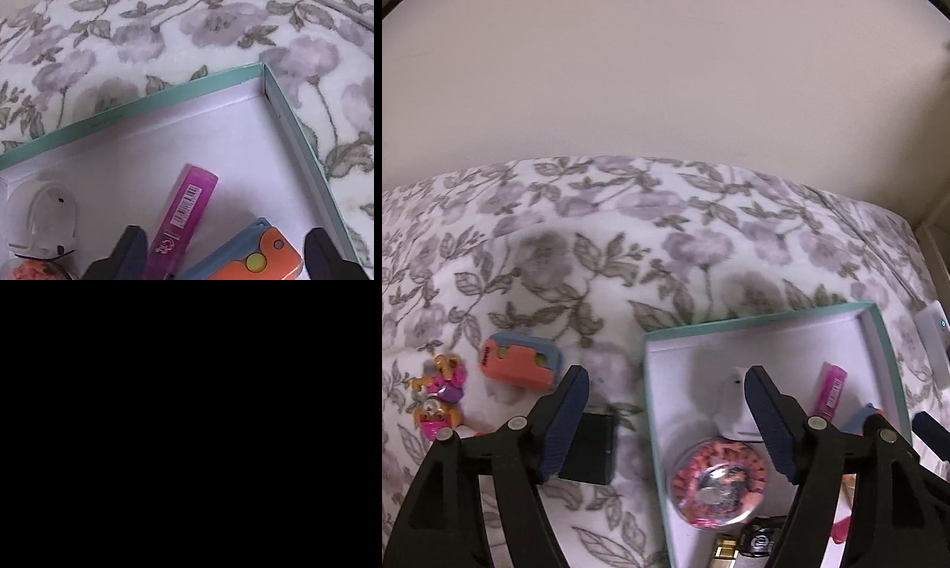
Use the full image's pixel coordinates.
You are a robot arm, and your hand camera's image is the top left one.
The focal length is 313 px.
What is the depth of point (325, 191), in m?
0.161
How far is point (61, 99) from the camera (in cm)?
25.0
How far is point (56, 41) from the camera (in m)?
0.290
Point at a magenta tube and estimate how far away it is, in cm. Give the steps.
Position in the image: (179, 228)
Endpoints: (160, 223), (192, 236)
Size in pixels = √((192 - 160)² + (236 - 223)²) = 35 px
Actual size ≈ 2.1 cm
Depth = focal length × actual size / size in pixels = 313 × 2.1 / 35 = 18.8 cm
